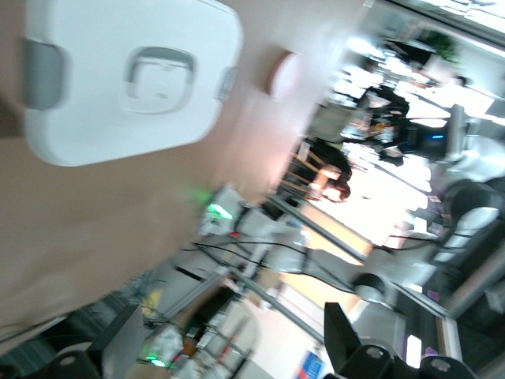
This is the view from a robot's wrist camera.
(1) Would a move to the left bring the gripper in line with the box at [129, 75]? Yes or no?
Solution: yes
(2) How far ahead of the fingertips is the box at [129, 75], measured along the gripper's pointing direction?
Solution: 23.1cm
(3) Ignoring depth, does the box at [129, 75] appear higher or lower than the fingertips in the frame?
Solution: higher
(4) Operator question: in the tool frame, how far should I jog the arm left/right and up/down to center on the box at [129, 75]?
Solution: 14.6cm to the left; 18.9cm up
